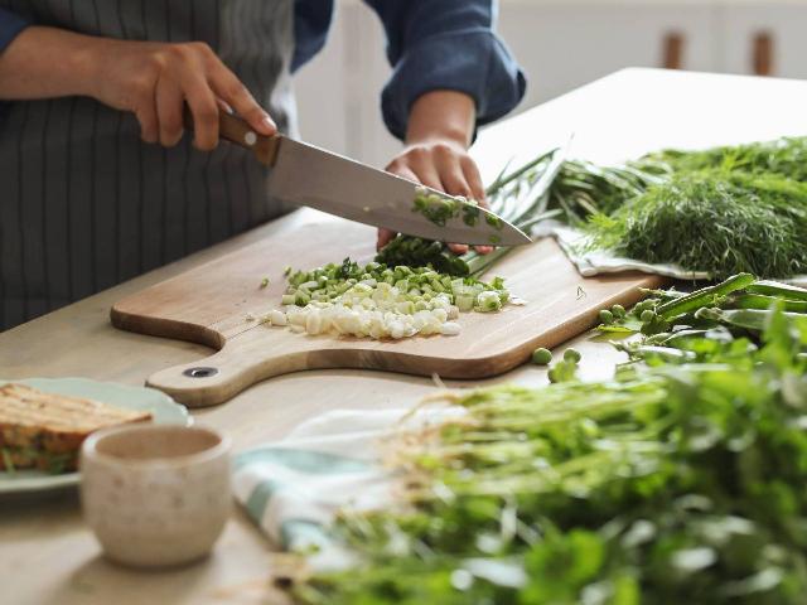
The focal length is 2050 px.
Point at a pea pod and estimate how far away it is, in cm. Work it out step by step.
Location: (704, 296)
Edge pixels: (658, 314), (753, 276)
Size in the image = √((753 − 658)² + (314 − 276)²) = 102 px
Physical size ≈ 7.3 cm
Distance from the camera = focal length × physical size / size in the image = 2050 × 7.3 / 102 = 146.7 cm
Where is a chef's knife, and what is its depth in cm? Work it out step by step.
Location: (366, 190)
Edge pixels: (187, 120), (527, 241)
Size in the image = √((527 − 187)² + (241 − 120)²) = 361 px
Physical size ≈ 29.4 cm
Distance from the camera = focal length × physical size / size in the image = 2050 × 29.4 / 361 = 167.0 cm
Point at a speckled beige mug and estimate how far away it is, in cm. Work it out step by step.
Location: (155, 492)
Edge pixels: (81, 488), (231, 495)
Size in the image = √((231 − 81)² + (495 − 488)²) = 150 px
Physical size ≈ 8.4 cm
Distance from the camera = focal length × physical size / size in the image = 2050 × 8.4 / 150 = 114.8 cm
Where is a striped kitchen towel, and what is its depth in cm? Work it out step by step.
Location: (322, 475)
Edge pixels: (254, 521), (450, 407)
Size in the image = √((450 − 254)² + (521 − 407)²) = 227 px
Physical size ≈ 13.5 cm
Distance from the camera = focal length × physical size / size in the image = 2050 × 13.5 / 227 = 121.9 cm
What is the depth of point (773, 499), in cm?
108.2
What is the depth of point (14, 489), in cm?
120.7
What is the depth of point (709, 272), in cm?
162.9
